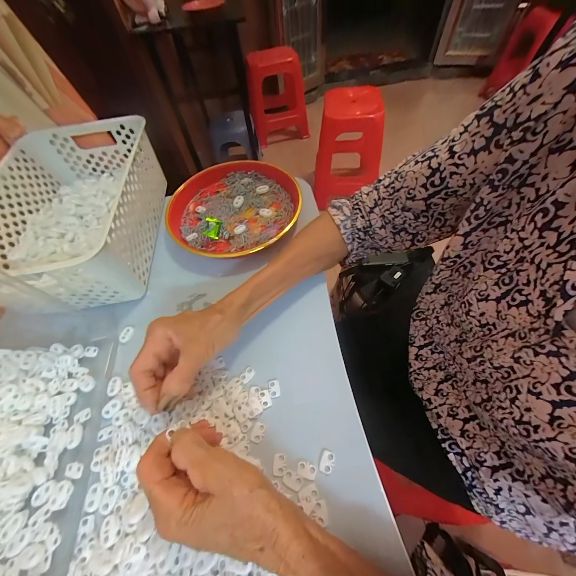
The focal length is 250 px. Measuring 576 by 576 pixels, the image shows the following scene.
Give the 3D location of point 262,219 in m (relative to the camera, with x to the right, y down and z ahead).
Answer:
(-0.044, -0.116, 0.425)

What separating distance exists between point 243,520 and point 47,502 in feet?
0.699

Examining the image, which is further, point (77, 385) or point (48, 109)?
point (48, 109)

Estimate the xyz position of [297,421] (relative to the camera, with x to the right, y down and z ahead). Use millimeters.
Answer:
(10, 142, 267)

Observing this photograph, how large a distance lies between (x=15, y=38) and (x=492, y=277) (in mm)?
650

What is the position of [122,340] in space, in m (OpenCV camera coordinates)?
(-0.217, 0.069, 0.330)

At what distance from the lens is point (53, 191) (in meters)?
0.447

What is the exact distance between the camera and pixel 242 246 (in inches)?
15.54

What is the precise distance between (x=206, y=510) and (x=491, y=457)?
321mm

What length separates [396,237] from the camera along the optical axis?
33.2 centimetres

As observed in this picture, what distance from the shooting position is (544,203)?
0.630 feet

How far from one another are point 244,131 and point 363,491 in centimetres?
192.0

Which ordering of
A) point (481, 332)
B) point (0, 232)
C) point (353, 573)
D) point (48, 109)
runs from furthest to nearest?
1. point (48, 109)
2. point (0, 232)
3. point (481, 332)
4. point (353, 573)

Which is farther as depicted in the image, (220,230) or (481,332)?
(220,230)

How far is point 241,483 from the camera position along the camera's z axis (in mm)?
171

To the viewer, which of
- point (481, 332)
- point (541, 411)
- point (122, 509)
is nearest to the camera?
point (541, 411)

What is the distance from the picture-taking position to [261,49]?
183.7cm

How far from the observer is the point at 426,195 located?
26.7cm

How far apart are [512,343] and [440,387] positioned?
145 mm

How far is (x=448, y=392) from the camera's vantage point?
13.34 inches

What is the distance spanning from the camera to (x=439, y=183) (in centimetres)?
24.9

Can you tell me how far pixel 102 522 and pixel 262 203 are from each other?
0.438m
